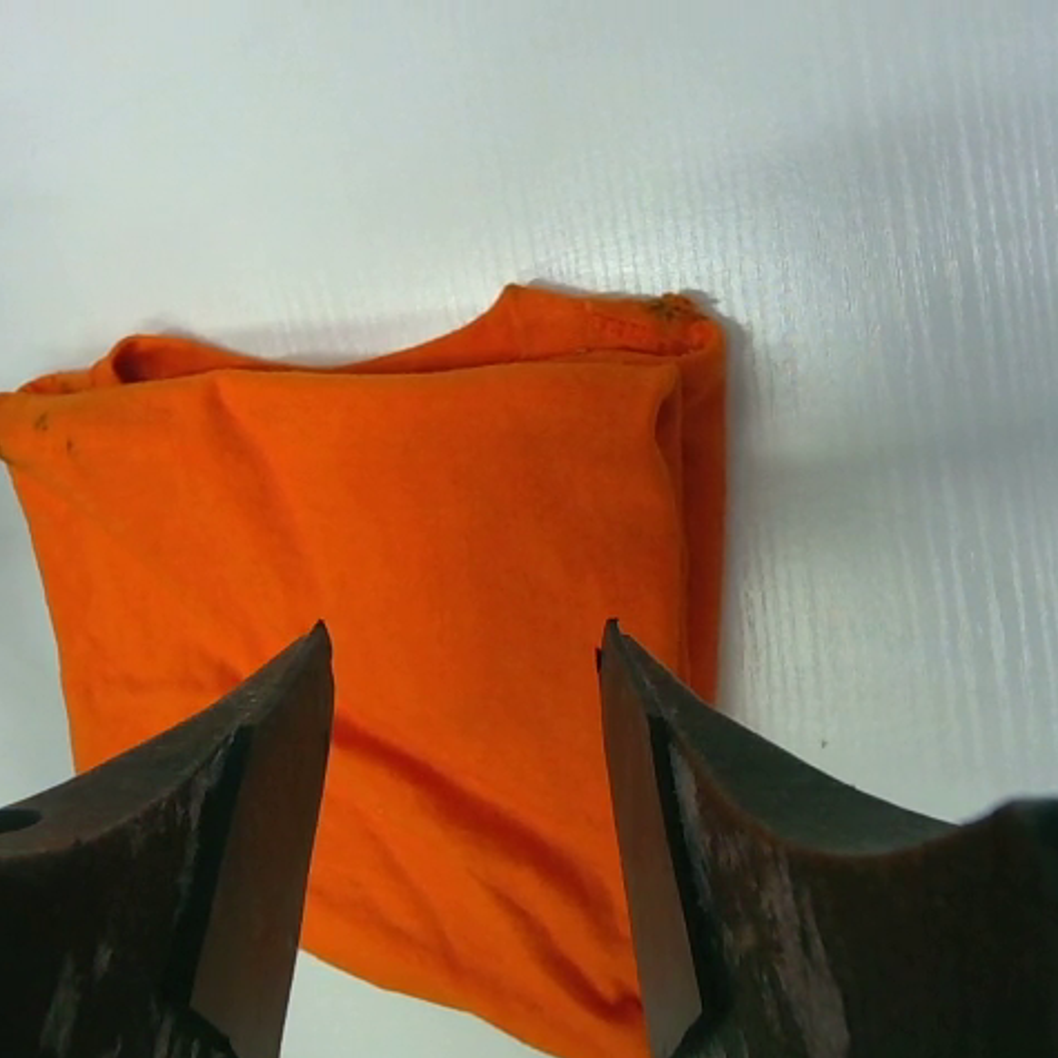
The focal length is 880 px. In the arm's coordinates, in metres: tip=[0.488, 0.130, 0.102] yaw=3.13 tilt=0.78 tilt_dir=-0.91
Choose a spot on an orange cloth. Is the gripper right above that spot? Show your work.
Orange cloth: pixel (497, 488)
Going straight down, the gripper lands at: (600, 568)
Gap right in the picture ≈ -0.024 m
Gap up in the picture ≈ 0.016 m
Picture right, in the arm's axes = (cos(yaw), sin(yaw)) = (cos(3.13), sin(3.13)) = (-1.000, 0.012)
Picture up, in the arm's axes = (-sin(yaw), cos(yaw)) = (-0.012, -1.000)
Move = gap right * picture right + gap up * picture up = -0.024 * (-1.000, 0.012) + 0.016 * (-0.012, -1.000) = (0.024, -0.016) m
Target = tip + move = (0.488, 0.130) + (0.024, -0.016) = (0.512, 0.114) m
Length of the move = sqrt(0.024^2 + (-0.016)^2) = 0.029 m
Lined up (within 0.02 m)? 0.029 >= 0.02, so no
